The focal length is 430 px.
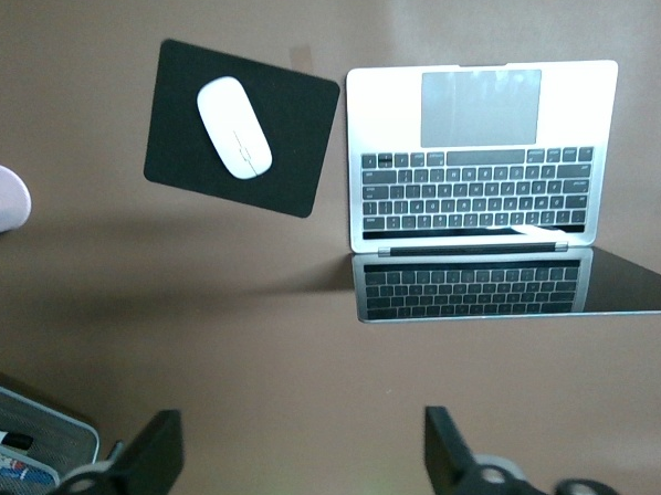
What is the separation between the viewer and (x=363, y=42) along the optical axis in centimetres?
47.8

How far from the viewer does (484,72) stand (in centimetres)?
47.8

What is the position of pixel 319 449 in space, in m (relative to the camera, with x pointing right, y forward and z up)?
(-0.015, 0.604, -0.289)

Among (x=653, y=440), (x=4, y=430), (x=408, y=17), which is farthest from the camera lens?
(x=653, y=440)

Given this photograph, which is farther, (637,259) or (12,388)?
(12,388)

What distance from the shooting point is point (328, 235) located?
53.0 cm

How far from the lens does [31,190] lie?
1.710 feet

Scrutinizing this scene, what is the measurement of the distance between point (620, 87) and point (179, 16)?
500mm

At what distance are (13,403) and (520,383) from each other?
2.208 feet

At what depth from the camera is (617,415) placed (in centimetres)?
58.7

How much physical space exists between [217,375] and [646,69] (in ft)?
2.093

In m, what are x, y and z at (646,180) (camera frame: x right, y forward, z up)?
(0.379, 0.510, 0.080)

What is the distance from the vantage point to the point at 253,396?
0.585 metres

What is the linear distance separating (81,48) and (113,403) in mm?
456

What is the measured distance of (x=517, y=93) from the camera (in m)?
0.482

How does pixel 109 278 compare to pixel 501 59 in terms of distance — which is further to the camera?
pixel 109 278

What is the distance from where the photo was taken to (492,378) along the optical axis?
22.63 inches

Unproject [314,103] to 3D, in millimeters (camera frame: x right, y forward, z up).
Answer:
(-18, 492, 164)

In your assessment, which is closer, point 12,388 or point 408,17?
point 408,17

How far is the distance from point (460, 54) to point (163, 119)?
346mm

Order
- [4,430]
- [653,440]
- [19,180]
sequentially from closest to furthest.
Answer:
[19,180]
[4,430]
[653,440]

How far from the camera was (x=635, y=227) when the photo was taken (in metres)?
0.523

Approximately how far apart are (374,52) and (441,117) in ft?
0.343
